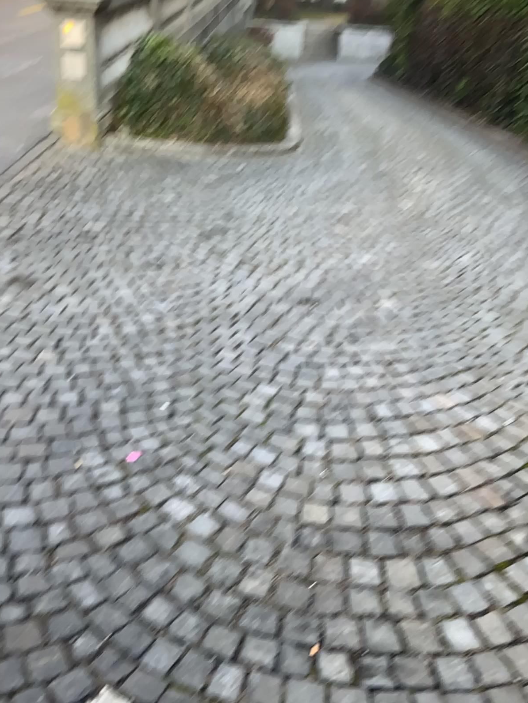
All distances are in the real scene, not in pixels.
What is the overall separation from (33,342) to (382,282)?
1.73 m

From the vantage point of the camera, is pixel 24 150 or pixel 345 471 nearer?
pixel 345 471

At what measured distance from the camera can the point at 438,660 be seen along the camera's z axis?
1722mm

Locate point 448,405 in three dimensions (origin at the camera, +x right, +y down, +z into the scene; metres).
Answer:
(0.68, 0.20, 2.62)

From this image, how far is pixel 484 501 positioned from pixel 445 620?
1.59ft

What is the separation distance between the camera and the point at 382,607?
1.85m

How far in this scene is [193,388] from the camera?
8.62 ft

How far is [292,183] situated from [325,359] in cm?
229

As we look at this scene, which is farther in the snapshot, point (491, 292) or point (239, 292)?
point (491, 292)

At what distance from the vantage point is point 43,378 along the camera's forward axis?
2607mm

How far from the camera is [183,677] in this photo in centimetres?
163

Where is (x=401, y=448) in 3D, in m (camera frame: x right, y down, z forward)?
(0.46, 0.32, 2.40)

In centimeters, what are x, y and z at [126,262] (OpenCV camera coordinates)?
(-69, -45, 351)

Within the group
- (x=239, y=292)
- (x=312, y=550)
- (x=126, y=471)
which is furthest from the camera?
(x=239, y=292)

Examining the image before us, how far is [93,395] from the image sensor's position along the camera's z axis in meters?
2.55

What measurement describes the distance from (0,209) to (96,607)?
9.21 feet

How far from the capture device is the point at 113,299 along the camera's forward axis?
10.4 feet

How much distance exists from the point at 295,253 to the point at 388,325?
0.89 meters

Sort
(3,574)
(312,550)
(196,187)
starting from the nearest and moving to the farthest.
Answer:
1. (3,574)
2. (312,550)
3. (196,187)

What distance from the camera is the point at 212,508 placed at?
2.12m

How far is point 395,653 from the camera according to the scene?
1729 millimetres

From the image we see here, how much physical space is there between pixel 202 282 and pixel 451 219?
6.44 ft

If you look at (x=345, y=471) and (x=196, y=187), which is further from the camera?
(x=196, y=187)
